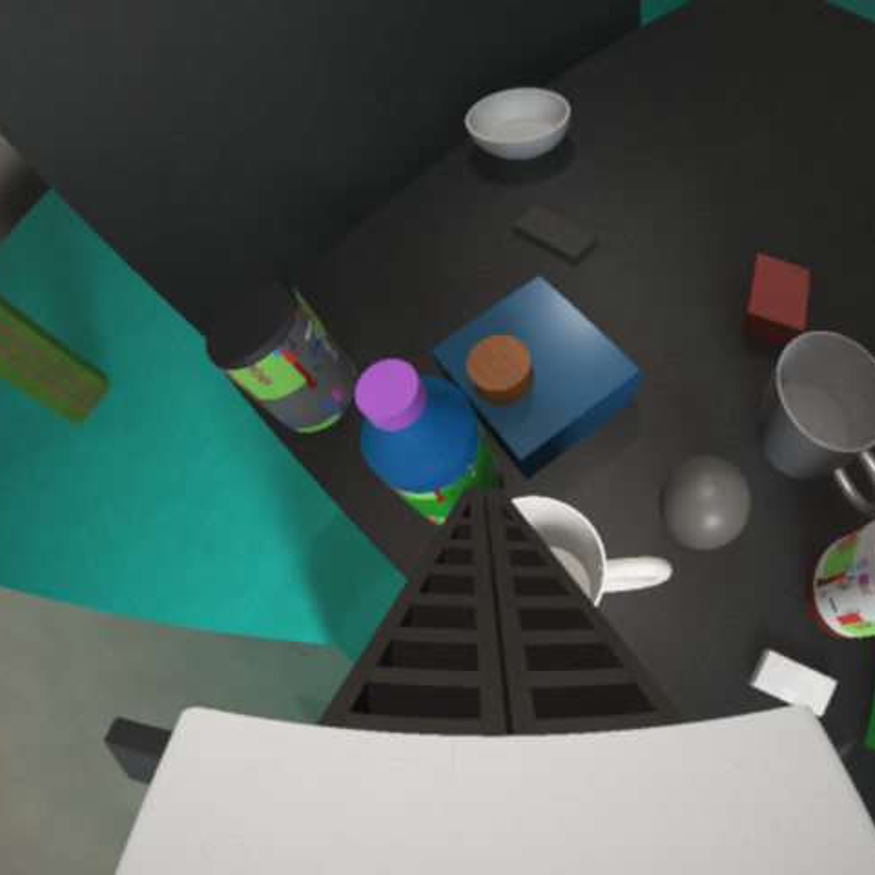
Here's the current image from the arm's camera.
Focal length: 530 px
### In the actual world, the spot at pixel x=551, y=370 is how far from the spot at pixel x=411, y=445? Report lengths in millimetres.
132

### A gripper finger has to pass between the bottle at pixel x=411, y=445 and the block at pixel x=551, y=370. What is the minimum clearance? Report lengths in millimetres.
9

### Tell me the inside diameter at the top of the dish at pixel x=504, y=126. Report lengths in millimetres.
100

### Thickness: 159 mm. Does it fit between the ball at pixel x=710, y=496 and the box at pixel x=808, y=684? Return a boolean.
false

